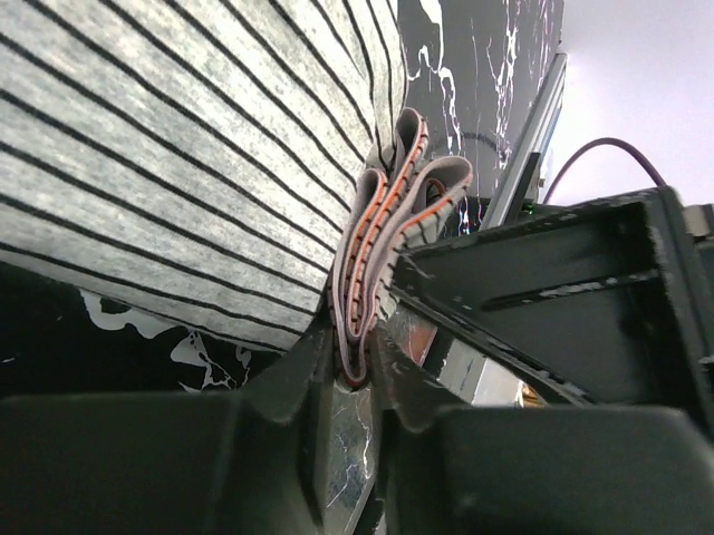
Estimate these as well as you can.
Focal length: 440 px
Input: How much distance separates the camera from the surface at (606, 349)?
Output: 0.131 meters.
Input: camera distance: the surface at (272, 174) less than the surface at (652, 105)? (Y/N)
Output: Y.
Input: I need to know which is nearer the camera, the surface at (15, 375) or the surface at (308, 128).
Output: The surface at (15, 375).
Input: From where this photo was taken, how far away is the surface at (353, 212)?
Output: 0.126 meters.
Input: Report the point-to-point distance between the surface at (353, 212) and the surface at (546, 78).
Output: 0.506 meters.
